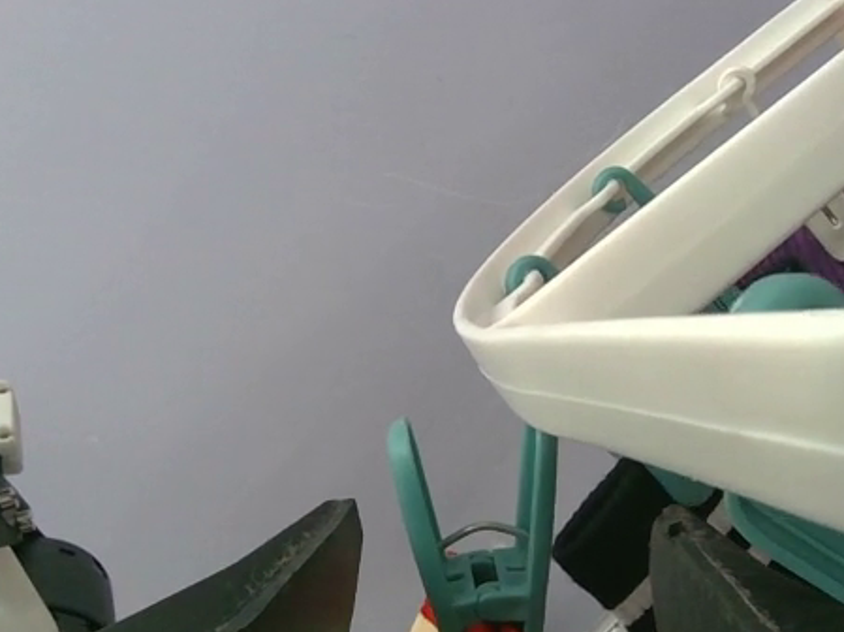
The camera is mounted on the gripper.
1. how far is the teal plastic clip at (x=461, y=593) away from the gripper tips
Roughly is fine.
15 millimetres
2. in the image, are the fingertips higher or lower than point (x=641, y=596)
higher
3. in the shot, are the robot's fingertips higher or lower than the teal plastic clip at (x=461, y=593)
higher
